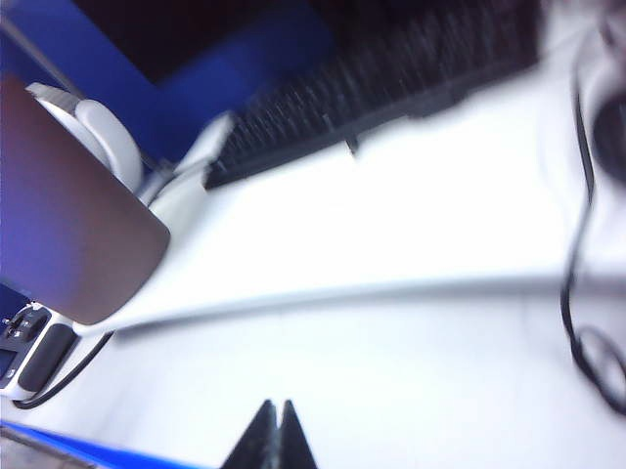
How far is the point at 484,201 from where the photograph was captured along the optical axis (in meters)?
0.303

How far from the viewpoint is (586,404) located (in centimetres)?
23.8

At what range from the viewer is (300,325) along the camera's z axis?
0.407 meters

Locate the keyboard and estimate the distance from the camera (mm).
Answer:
[382,89], 454 mm

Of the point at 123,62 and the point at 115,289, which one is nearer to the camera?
the point at 115,289

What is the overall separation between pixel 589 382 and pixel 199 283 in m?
0.355

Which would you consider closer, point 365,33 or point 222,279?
point 222,279

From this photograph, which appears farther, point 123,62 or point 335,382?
point 123,62

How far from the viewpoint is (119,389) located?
0.522m

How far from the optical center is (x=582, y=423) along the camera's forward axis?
0.763 feet

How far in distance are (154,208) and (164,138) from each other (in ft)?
0.942

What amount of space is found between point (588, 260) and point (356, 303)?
0.630 feet

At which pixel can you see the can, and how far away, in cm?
(68, 216), 47.6 cm

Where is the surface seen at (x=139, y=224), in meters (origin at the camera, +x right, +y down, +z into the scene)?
(-0.219, -0.011, 0.544)

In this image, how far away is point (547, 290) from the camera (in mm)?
292

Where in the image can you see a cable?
[566,300]

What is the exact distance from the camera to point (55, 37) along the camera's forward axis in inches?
33.39

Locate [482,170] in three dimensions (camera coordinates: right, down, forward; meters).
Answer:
(0.119, -0.046, 0.324)

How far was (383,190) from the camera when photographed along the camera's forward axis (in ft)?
1.254

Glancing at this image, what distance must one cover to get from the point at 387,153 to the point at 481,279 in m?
0.175
